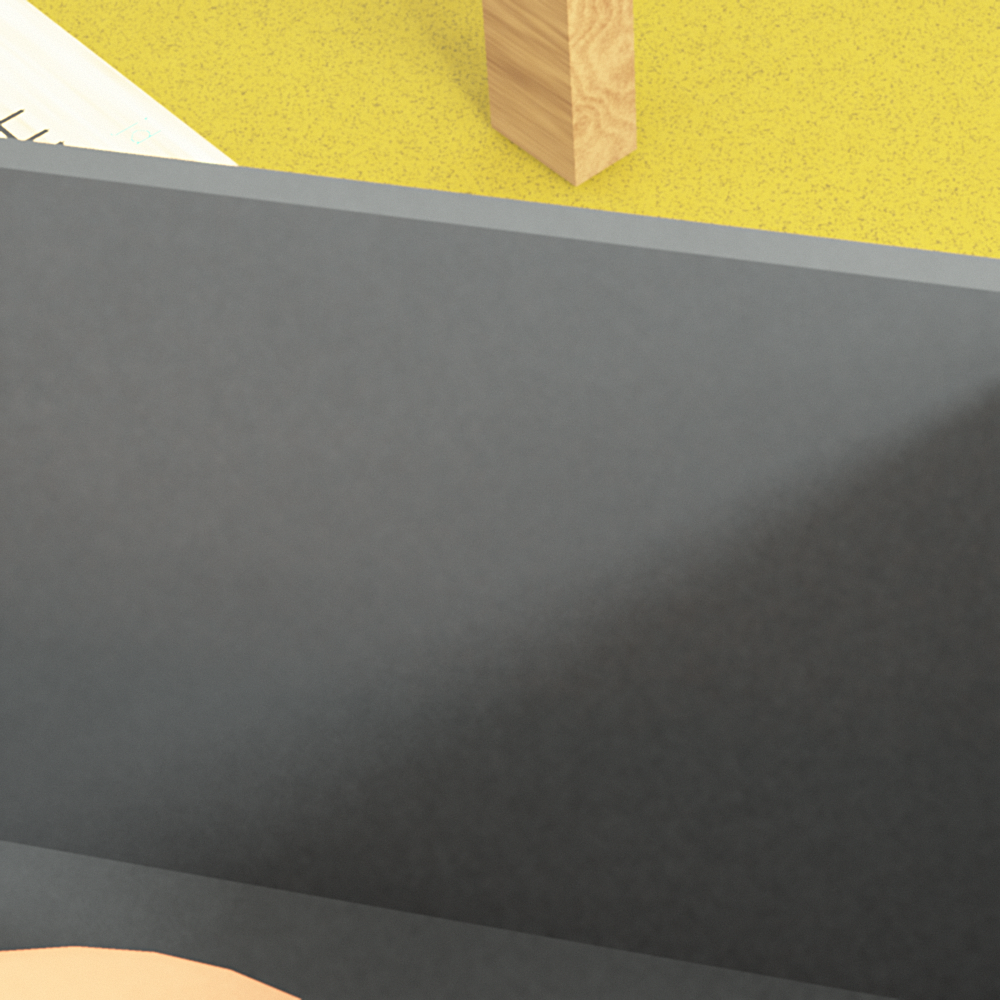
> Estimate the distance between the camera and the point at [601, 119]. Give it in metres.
about 2.00m
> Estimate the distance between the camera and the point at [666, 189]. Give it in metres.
about 2.02m
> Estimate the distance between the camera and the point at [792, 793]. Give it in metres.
about 0.58m
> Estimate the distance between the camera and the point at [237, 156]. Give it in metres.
about 2.07m
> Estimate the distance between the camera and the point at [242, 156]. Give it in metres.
about 2.07m
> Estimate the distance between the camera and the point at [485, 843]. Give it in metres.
about 0.62m
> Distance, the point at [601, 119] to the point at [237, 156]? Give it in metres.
about 0.28m
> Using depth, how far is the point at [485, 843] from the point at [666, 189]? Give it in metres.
about 1.44m
